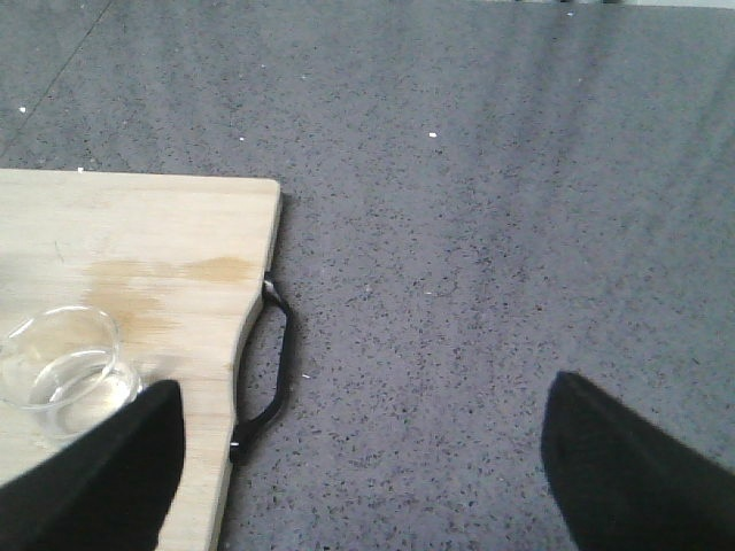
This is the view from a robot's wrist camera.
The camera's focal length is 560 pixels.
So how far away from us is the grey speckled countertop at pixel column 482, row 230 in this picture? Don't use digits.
Thirty-nine centimetres.
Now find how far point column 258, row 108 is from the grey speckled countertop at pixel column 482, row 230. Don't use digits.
Twenty-two centimetres.
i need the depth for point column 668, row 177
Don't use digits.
Forty-three centimetres.
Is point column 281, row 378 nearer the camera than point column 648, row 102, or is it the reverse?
Point column 281, row 378.
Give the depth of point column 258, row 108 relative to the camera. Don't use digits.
Forty-eight centimetres.
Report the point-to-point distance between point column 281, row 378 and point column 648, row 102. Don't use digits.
Forty-one centimetres.
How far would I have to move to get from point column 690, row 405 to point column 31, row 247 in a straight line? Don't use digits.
Thirty-nine centimetres.
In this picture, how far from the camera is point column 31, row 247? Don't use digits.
Thirty-five centimetres.
